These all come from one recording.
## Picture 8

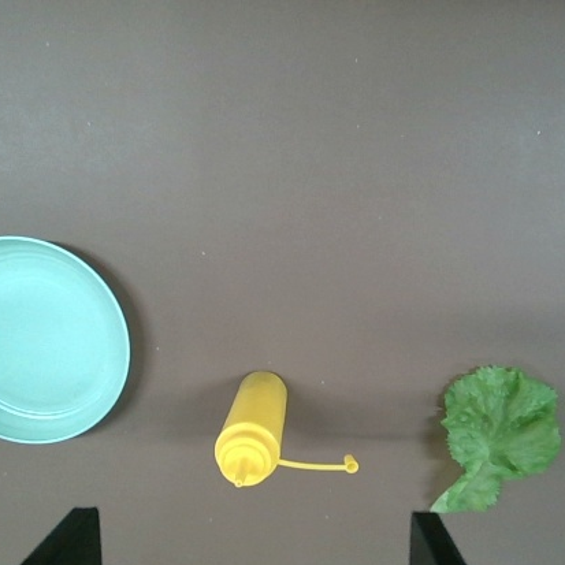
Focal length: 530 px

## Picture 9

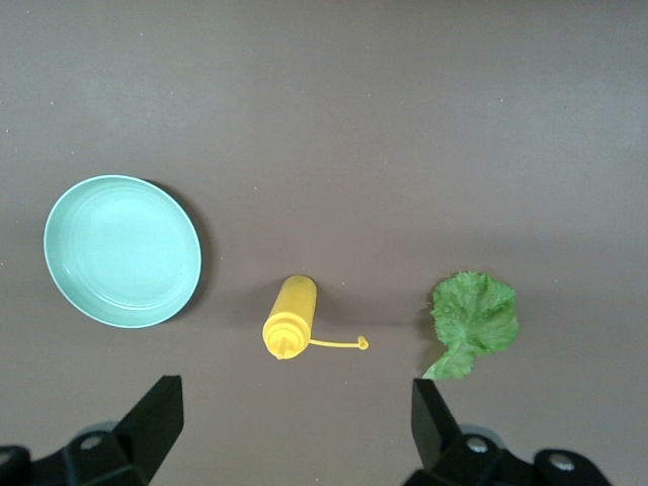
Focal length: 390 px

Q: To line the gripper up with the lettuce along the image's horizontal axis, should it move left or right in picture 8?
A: right
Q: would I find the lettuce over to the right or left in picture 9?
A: right
